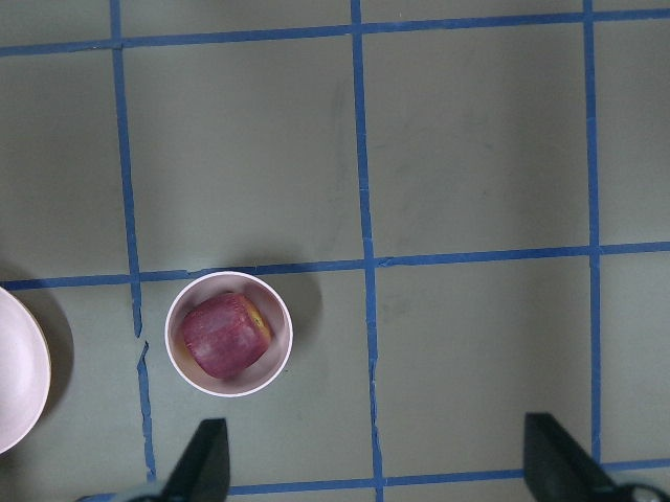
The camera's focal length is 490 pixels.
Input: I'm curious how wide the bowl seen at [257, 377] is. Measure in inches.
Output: 4.7 in.
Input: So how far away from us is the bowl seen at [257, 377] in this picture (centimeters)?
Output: 47.5 cm.
